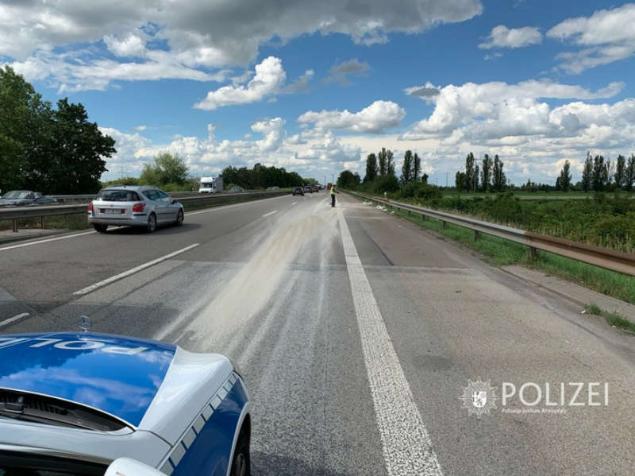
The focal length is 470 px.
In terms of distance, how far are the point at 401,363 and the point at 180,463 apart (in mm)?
3256

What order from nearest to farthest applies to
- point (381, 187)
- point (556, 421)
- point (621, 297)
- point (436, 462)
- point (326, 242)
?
1. point (436, 462)
2. point (556, 421)
3. point (621, 297)
4. point (326, 242)
5. point (381, 187)

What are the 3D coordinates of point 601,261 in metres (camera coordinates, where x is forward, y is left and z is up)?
(7.88, -4.78, -0.40)

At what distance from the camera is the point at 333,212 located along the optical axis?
29281mm

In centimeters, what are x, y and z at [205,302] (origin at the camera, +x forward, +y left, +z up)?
(676, 162, -93)

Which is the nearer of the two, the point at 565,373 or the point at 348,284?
the point at 565,373

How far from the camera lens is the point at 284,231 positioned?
17.0 metres

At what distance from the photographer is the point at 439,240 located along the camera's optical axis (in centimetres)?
1560

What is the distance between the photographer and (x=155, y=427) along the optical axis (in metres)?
1.63

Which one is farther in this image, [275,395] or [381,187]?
[381,187]

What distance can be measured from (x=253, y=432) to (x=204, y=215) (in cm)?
2120

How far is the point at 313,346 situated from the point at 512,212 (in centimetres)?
2665

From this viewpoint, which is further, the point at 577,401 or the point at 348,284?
the point at 348,284

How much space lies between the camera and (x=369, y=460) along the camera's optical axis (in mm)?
2945

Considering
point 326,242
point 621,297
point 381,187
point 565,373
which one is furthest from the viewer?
point 381,187

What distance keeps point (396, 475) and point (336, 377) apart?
1.47 meters

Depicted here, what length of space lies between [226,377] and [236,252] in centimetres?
954

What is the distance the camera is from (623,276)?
398 inches

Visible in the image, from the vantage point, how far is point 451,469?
286cm

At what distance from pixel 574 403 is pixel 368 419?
178 cm

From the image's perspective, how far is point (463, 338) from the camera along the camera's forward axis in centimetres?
536

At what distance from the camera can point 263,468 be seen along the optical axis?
282cm

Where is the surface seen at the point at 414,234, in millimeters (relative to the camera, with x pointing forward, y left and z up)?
(17391, -3619, 148)
